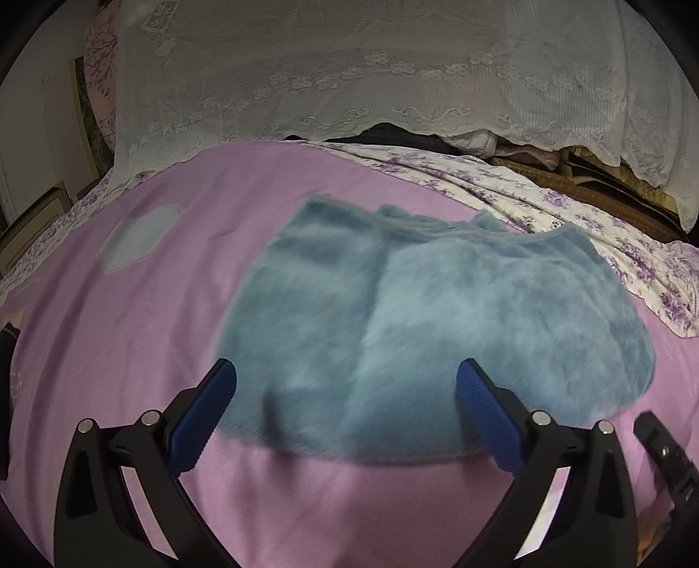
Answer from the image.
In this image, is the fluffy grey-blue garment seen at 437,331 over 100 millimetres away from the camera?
yes
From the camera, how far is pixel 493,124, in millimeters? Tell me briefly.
It's 424 millimetres away.
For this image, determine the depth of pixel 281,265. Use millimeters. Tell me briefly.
Depth: 195 millimetres.
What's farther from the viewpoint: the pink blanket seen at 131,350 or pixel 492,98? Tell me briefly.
pixel 492,98
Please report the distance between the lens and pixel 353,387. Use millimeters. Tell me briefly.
152 millimetres.
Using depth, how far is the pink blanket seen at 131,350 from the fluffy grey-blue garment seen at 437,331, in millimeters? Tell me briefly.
They're about 250 millimetres apart.
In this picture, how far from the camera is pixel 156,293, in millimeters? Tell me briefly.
226 millimetres, roughly.
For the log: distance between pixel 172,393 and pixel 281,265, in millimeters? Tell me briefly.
Around 127 millimetres, point to point.
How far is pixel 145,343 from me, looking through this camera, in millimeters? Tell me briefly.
Estimated at 181 millimetres.
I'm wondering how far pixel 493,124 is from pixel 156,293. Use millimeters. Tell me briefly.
About 640 millimetres, straight-line.
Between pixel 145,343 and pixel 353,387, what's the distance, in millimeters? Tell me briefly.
approx 182 millimetres
